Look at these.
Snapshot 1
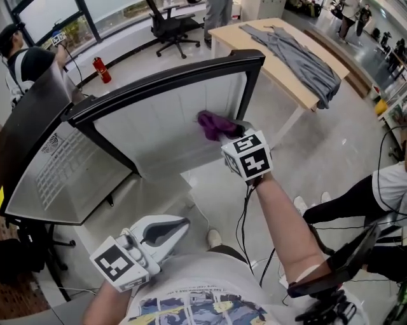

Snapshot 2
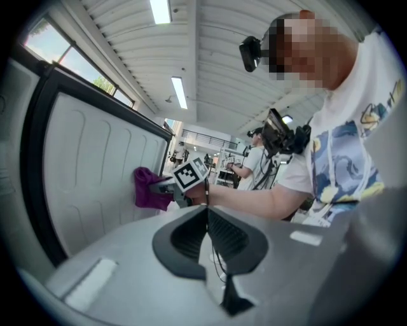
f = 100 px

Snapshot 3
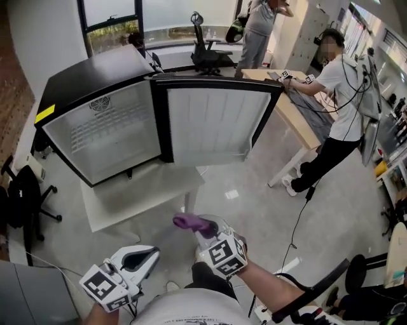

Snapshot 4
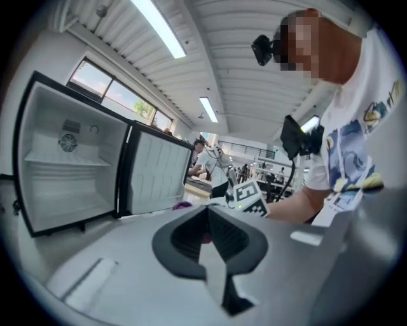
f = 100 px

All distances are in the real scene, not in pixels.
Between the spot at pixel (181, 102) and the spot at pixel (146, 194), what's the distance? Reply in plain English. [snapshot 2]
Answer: My estimate is 251 centimeters.
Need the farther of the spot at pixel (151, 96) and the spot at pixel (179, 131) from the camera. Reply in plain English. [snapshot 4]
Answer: I'd go with the spot at pixel (179, 131).
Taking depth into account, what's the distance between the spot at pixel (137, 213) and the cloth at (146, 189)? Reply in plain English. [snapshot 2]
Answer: Roughly 9 centimeters.
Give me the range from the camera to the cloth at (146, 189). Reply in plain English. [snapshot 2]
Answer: Somewhere near 27 centimeters.
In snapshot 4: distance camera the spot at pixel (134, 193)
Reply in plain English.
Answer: It's 35 centimeters away.
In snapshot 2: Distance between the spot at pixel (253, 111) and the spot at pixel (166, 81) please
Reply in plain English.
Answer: That's roughly 243 centimeters.
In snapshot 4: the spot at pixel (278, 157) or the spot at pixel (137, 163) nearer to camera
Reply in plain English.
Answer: Going with the spot at pixel (137, 163).
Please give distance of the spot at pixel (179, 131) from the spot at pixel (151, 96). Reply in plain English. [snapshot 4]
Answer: roughly 170 centimeters
